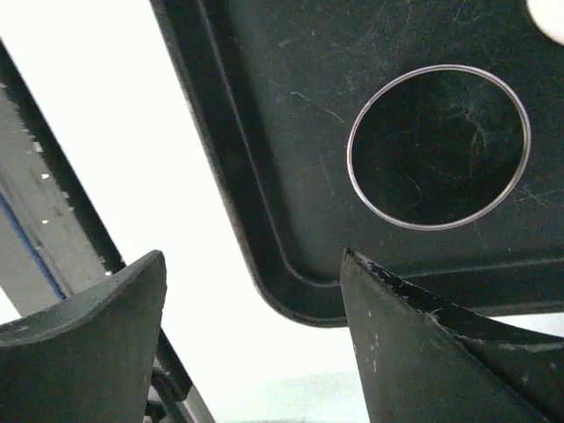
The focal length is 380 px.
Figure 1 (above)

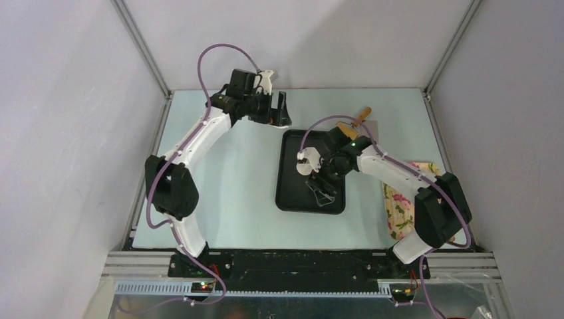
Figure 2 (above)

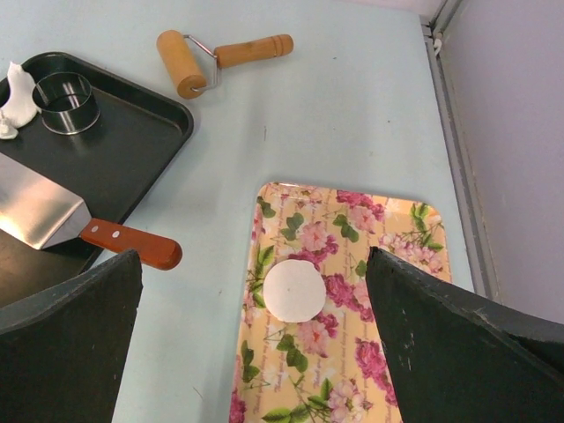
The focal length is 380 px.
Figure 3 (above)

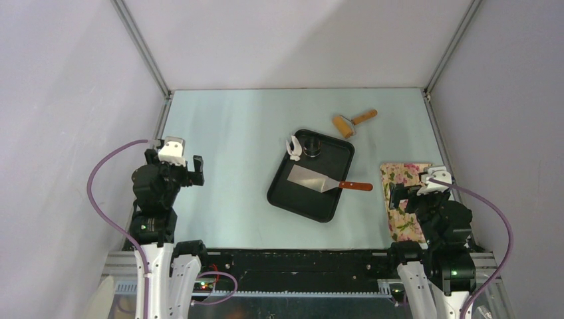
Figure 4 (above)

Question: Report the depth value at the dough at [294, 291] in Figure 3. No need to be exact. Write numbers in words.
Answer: thirty-nine centimetres

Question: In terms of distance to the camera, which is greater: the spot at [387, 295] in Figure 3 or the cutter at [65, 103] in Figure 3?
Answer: the cutter at [65, 103] in Figure 3

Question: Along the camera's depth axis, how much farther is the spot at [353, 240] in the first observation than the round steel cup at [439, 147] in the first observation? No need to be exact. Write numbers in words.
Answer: three centimetres

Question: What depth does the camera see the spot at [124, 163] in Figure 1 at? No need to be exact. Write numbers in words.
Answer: twenty-four centimetres

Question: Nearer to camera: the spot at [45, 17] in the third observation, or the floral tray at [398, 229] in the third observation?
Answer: the floral tray at [398, 229] in the third observation

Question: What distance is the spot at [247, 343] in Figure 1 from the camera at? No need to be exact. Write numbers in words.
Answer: twenty-eight centimetres

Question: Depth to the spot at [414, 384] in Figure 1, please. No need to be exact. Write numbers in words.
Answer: eight centimetres

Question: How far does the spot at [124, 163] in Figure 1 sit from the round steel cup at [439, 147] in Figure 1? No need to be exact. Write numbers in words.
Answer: nineteen centimetres

